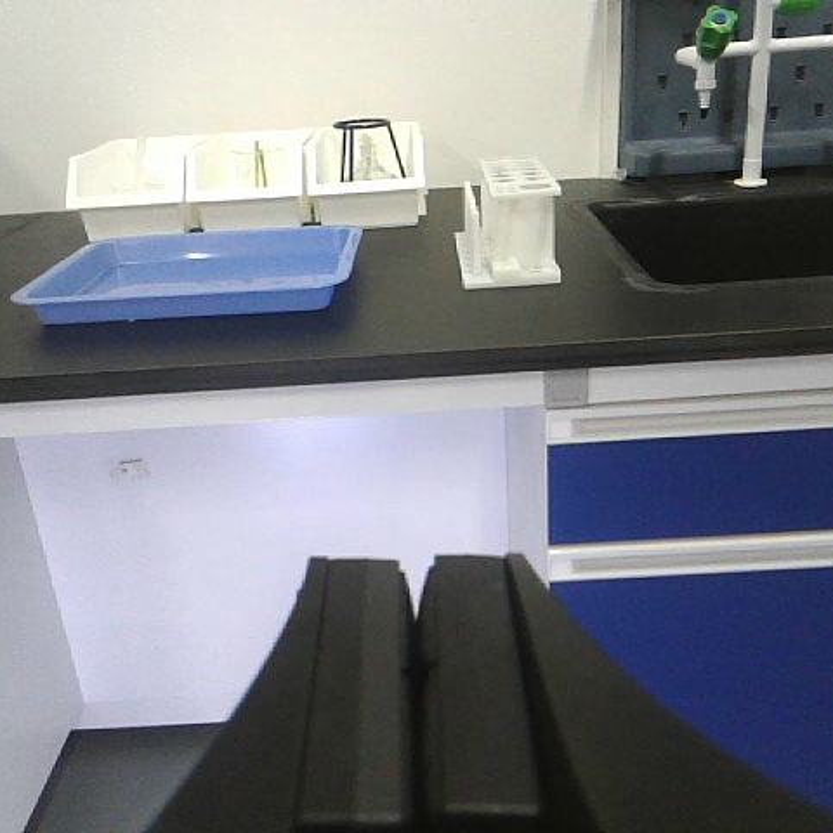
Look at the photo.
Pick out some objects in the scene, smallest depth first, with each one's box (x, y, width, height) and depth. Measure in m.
- blue plastic tray: [10, 226, 353, 99], 1.037 m
- white plastic bin: [305, 121, 122, 106], 1.139 m
- black wire stand: [331, 118, 75, 64], 1.167 m
- white plastic bin: [186, 130, 123, 101], 1.216 m
- white plastic bin: [66, 135, 137, 106], 1.286 m

